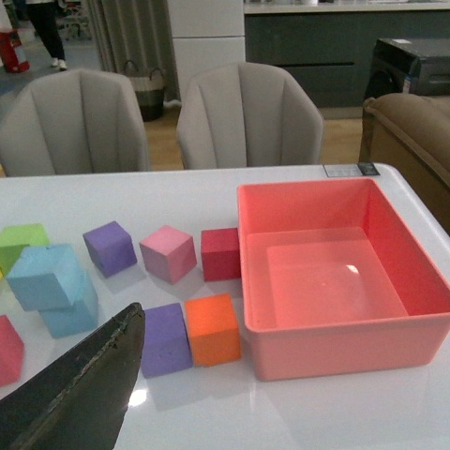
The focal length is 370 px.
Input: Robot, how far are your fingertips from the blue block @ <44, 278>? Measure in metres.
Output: 0.433 metres.
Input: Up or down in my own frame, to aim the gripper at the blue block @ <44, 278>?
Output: Down.
